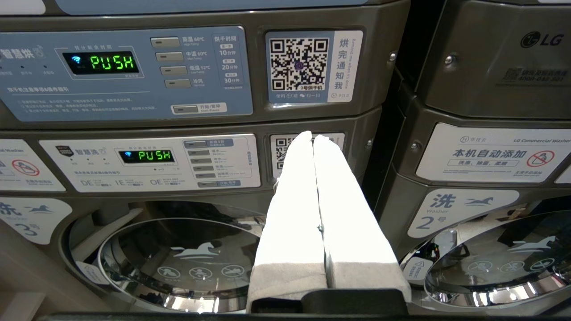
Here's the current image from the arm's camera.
Before the grasp: does the QR-code sticker at 298,54 fit within a 10 cm grip aperture? Return a boolean.
True

